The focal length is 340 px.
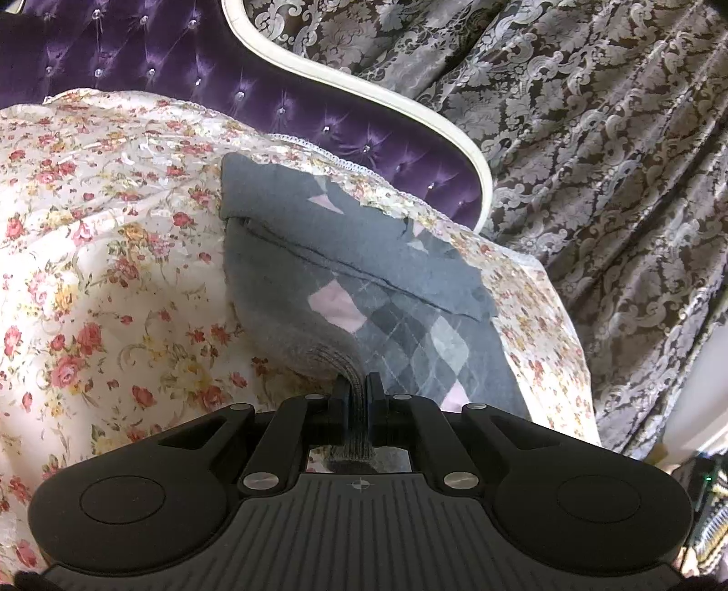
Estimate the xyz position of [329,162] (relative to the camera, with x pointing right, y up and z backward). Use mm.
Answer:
(-54, 264, -593)

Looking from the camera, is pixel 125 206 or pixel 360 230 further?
pixel 360 230

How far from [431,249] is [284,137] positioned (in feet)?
1.18

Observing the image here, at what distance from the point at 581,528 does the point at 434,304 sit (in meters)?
0.39

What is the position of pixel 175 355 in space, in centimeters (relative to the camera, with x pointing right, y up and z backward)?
(-12.9, -3.7, -21.3)

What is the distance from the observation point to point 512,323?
567 millimetres

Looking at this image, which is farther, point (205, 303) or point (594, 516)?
point (205, 303)

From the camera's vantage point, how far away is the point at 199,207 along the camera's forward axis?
0.32 m

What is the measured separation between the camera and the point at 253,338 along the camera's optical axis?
248 mm

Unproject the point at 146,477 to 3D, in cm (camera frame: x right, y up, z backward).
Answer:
(-4.5, -3.7, -5.5)

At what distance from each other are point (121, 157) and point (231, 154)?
0.15 metres

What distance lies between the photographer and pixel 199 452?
6.8cm

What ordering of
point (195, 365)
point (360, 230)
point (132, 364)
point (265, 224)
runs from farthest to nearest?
point (360, 230) > point (265, 224) > point (195, 365) > point (132, 364)

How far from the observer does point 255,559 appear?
0.133ft

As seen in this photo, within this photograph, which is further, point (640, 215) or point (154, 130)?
point (640, 215)

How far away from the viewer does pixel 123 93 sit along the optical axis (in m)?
0.38

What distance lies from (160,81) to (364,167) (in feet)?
1.52

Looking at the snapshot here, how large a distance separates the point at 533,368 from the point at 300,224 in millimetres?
427

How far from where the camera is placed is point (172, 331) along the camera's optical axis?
223 millimetres

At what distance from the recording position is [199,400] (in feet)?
0.66

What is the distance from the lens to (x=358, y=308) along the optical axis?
34.3 centimetres

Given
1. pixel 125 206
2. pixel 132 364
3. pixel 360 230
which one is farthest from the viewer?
pixel 360 230

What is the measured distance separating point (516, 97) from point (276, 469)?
86.0cm
